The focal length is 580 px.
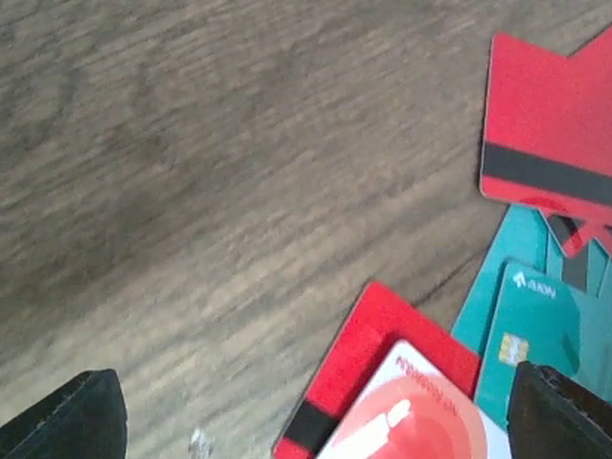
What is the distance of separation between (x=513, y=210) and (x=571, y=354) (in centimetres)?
5.2

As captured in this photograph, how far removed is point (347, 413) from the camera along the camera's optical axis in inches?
6.19

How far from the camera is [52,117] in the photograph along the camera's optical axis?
128mm

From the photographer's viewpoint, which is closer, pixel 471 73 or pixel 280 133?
pixel 280 133

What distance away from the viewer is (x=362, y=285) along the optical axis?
162mm

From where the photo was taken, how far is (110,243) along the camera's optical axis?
13.4 cm

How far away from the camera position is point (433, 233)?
172 millimetres

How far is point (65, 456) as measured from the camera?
7.6cm

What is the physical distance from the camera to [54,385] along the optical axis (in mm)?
129

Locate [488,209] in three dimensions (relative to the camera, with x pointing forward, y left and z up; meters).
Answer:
(0.182, -0.057, 0.006)

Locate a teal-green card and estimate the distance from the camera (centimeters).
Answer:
(531,327), 18.5 centimeters

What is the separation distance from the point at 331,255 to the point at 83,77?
76 mm

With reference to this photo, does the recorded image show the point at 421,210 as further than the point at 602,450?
Yes

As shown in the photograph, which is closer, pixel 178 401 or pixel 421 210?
pixel 178 401

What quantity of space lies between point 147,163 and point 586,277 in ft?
0.49

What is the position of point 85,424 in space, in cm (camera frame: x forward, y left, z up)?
(8.1, 3.0, -2.7)

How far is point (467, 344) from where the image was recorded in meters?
0.18

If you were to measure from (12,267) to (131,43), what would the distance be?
0.06 m
